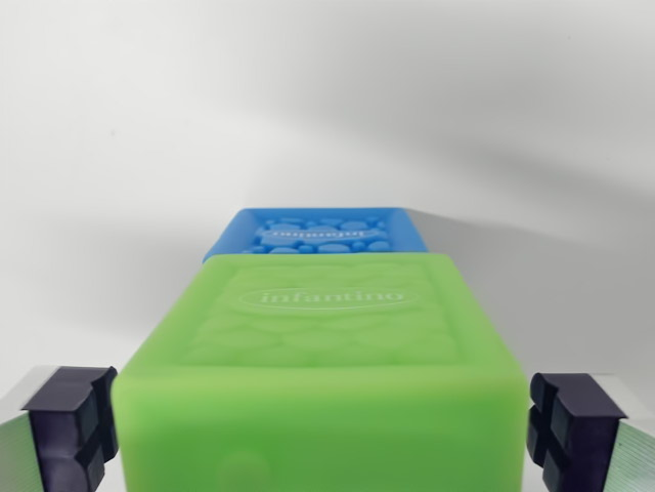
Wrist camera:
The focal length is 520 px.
Estimate depth: the point at (326,318). Answer: That's 82 mm.
Pick the farther one: the point at (253,394) or the point at (367,139). Answer: the point at (367,139)
For this photo, is the point at (153,446) or the point at (407,31) closer to the camera? Answer: The closer one is the point at (153,446).
What is the distance between the camera and the point at (47,109)? Answer: It's about 158 mm away.
